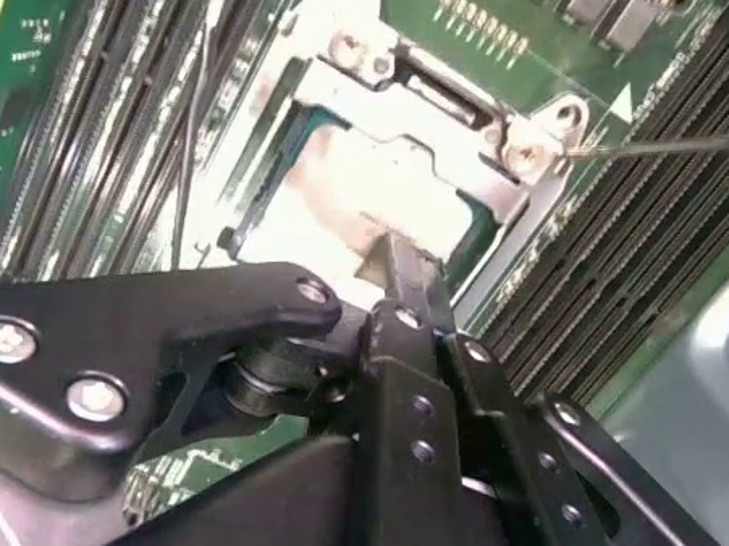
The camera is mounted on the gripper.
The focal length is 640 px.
What's the camera's distance to point (364, 541)?
[1] 31 mm
[2] 147 mm
[3] 67 mm
[4] 323 mm
-> 3
What's the camera's distance to point (566, 89)?
[1] 151 mm
[2] 578 mm
[3] 295 mm
[4] 1133 mm
-> 1
What's the camera's distance to point (120, 477)?
[1] 71 mm
[2] 21 mm
[3] 130 mm
[4] 39 mm
-> 1
